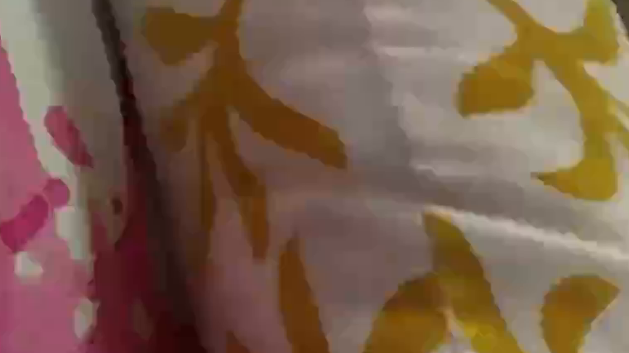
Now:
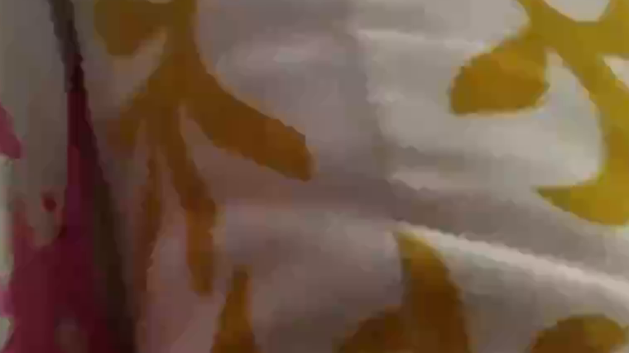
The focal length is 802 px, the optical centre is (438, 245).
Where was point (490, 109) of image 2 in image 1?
[490, 109]
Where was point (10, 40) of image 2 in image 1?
[72, 61]
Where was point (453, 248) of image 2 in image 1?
[470, 224]
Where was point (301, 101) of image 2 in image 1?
[337, 108]
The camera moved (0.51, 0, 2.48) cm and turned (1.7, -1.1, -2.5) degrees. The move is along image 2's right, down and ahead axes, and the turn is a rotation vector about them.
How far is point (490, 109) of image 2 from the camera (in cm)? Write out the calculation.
Match in image 1: (490, 109)
Lens distortion: small
Corrected for the turn = (490, 109) rotated by (-1.7, 1.1, 2.5) degrees = (511, 136)
Shift in y = 136 - 109 = 27 px
Pixels from centre = 136 - 245 = -109 px
Depth = (focal length · move down - pixels from centre · move ahead) / shift = (802 · 0 - (-109) · 2.48) / 27 = (0 - (-270.32)) / 27 = 270.32 / 27 = 10.0 cm
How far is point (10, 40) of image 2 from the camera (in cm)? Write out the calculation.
Match in image 1: (72, 61)
Lens distortion: too large to triangulate
Depth by eye ≈ 12.9 cm
